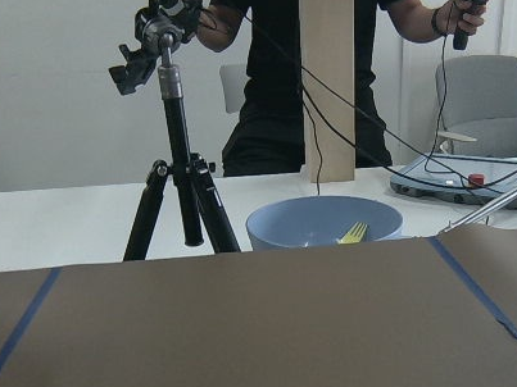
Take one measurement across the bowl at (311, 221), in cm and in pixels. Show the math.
True size ≈ 19.6 cm
Edges: (246, 226), (401, 214)
Size in the image = sqrt((401 - 246)^2 + (226 - 214)^2) = 155 px
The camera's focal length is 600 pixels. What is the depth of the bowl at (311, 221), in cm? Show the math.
Depth = focal length * true size / size in the image = 600 * 19.6 / 155 = 75.9 cm
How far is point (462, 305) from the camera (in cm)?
49.2
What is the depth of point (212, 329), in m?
0.556
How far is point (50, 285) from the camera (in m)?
0.655
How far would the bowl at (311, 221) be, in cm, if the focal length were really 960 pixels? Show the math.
Depth = focal length * true size / size in the image = 960 * 19.6 / 155 = 121.4 cm
